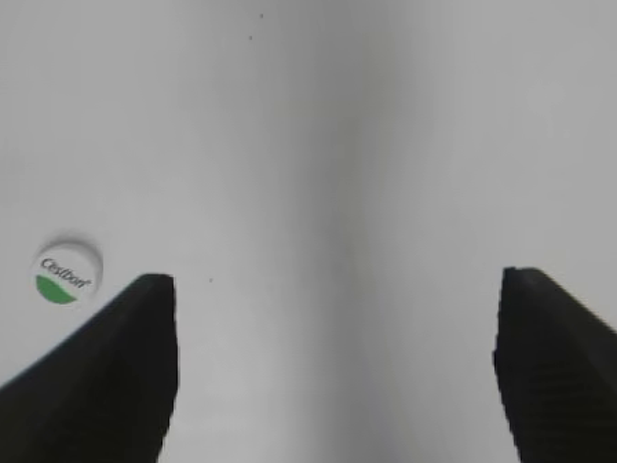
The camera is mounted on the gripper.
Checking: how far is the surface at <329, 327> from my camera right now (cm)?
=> 35.3 centimetres or so.
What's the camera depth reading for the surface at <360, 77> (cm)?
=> I'd say 33.5 centimetres.
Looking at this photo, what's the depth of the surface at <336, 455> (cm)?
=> Maybe 36.3 centimetres.
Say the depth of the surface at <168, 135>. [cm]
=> Depth: 33.1 centimetres.
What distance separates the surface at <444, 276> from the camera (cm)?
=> Close to 35.4 centimetres.
